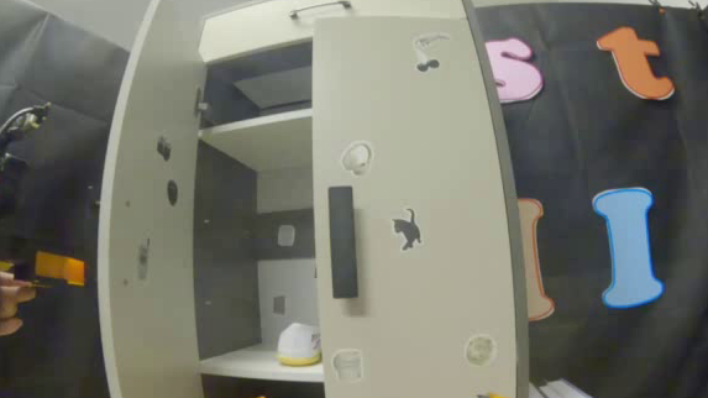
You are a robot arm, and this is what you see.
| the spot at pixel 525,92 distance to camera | 95.2cm |
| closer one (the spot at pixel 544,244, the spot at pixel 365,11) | The spot at pixel 365,11 |
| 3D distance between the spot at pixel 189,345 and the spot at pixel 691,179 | 118.3cm |
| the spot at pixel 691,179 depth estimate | 73.3cm |
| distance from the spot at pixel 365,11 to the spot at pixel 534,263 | 72.5cm |
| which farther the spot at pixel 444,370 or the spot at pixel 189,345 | The spot at pixel 189,345 |
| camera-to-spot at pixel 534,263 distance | 85.4cm |
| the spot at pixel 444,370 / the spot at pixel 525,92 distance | 84.2cm |
